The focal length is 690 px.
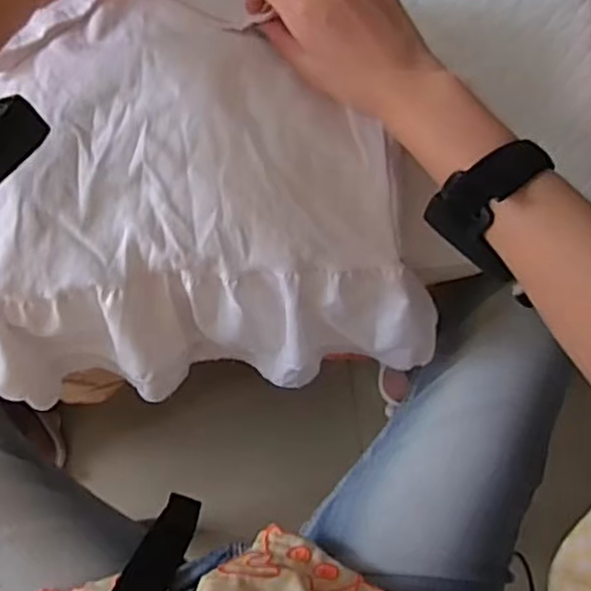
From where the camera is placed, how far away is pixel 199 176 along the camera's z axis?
481 millimetres

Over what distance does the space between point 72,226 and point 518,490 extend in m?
0.413

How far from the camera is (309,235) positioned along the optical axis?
19.16 inches

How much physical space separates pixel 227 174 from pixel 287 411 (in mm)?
772

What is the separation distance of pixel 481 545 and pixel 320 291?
253mm

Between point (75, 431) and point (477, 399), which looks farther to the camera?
point (75, 431)

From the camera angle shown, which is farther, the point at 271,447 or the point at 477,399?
the point at 271,447

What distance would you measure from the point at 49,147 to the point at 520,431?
0.426m

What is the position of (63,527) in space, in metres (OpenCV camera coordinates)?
(-0.195, 0.196, 0.566)

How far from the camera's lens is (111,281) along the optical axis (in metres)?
0.480

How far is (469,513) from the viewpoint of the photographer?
564mm

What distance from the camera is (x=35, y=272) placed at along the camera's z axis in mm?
474

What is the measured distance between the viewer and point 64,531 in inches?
22.20

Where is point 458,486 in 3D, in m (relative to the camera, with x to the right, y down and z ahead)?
(0.135, 0.161, 0.573)

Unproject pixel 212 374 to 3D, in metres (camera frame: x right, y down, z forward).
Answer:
(-0.150, 0.145, 1.235)

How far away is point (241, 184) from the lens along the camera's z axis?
47.9 centimetres

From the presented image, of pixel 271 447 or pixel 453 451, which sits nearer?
pixel 453 451

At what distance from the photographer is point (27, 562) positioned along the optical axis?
21.27 inches

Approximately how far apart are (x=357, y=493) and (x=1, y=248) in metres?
0.358

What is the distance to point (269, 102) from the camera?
0.482 meters

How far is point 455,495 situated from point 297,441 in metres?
0.636
